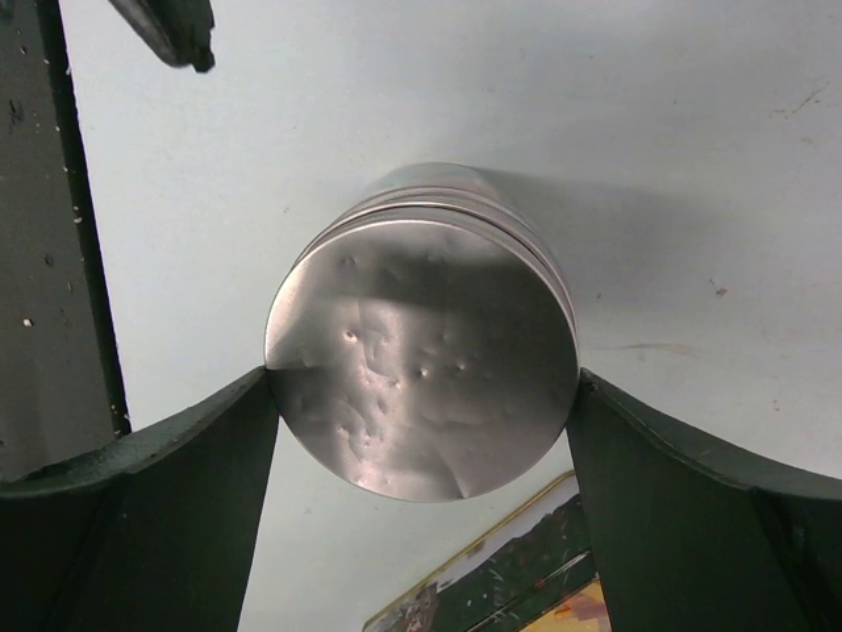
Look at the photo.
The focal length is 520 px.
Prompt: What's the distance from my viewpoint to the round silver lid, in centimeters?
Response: That's 13.0 centimeters.

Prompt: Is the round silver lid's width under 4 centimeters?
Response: No.

